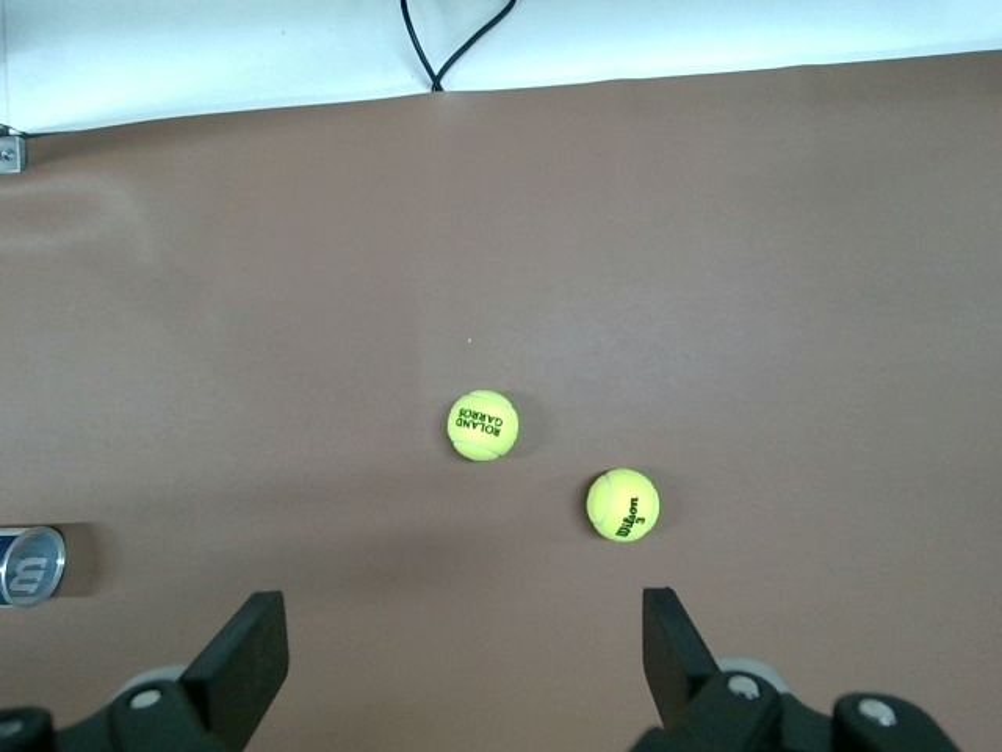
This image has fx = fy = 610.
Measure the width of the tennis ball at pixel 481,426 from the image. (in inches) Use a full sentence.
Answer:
The tennis ball at pixel 481,426 has a width of 2.6 in.
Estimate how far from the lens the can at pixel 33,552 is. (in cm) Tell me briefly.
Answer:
The depth of the can at pixel 33,552 is 59.1 cm.
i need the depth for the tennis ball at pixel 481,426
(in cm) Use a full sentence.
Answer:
From where the picture was taken, the tennis ball at pixel 481,426 is about 56.3 cm away.
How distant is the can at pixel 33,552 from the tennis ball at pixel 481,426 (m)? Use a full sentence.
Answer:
The actual distance between the tennis ball at pixel 481,426 and the can at pixel 33,552 is close to 0.461 m.
